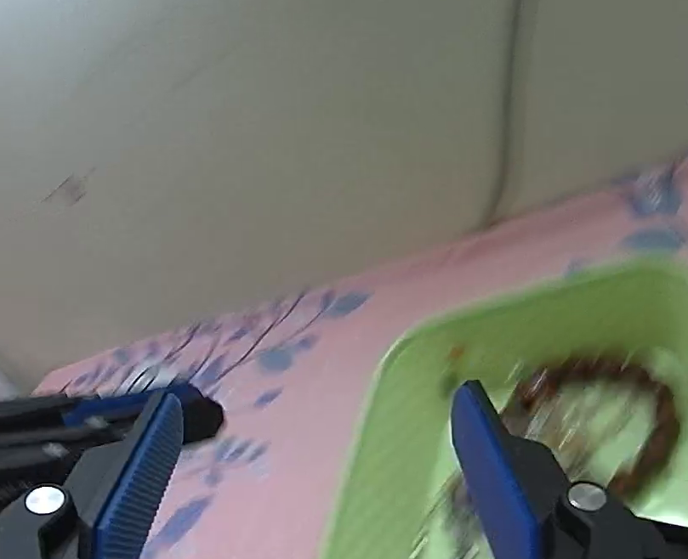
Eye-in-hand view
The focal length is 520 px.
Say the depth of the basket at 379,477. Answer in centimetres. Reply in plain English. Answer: Roughly 24.4 centimetres.
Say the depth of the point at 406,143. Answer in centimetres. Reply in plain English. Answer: Roughly 37.3 centimetres.
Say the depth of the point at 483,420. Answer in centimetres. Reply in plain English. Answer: Roughly 10.3 centimetres.
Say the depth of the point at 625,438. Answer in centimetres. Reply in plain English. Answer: Roughly 21.4 centimetres.
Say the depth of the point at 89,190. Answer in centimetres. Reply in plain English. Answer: Roughly 48.0 centimetres.
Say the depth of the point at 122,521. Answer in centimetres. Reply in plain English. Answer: Roughly 7.6 centimetres.
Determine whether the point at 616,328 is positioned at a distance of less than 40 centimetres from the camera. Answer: Yes
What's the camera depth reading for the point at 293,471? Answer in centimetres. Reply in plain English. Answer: Close to 33.2 centimetres.
